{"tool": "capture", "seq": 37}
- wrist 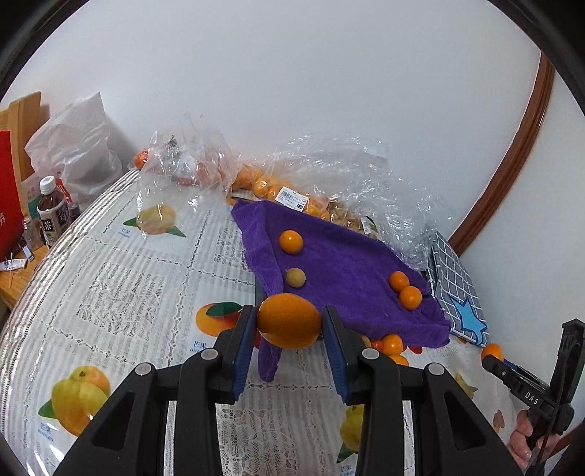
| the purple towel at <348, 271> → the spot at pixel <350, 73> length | 42.0 cm |
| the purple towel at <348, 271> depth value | 35.9 cm |
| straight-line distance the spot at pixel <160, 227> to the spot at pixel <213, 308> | 13.4 cm |
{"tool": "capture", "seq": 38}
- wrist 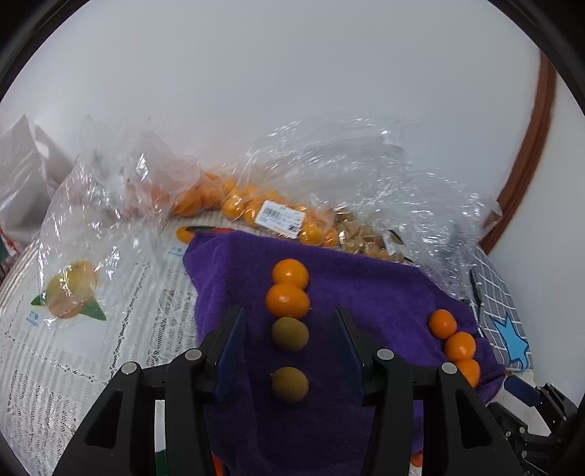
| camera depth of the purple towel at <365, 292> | 25.9 cm |
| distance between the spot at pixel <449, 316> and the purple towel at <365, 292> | 12.0 cm |
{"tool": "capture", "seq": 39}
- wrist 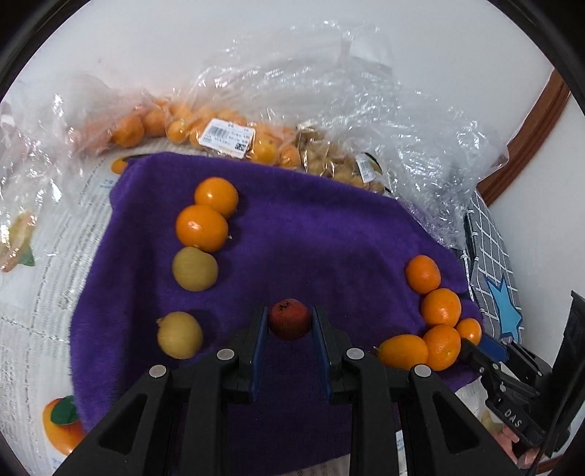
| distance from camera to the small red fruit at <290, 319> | 11.3 cm |
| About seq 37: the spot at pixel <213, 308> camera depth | 20.8 cm |
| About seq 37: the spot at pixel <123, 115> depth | 34.6 cm |
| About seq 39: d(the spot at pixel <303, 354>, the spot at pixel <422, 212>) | 21.7 cm |
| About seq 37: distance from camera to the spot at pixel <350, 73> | 35.7 cm |
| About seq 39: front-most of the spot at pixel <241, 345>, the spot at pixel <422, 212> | the spot at pixel <241, 345> |
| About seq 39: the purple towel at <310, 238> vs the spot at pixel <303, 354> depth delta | 6.3 cm |
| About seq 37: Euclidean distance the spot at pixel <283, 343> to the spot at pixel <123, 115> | 59.4 cm |
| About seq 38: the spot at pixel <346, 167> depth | 33.1 cm |
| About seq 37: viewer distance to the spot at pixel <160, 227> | 25.4 cm |
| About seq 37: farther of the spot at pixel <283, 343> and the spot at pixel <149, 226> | the spot at pixel <149, 226> |
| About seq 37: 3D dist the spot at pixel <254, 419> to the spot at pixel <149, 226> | 24.3 cm |
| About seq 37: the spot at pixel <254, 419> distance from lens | 14.2 cm |
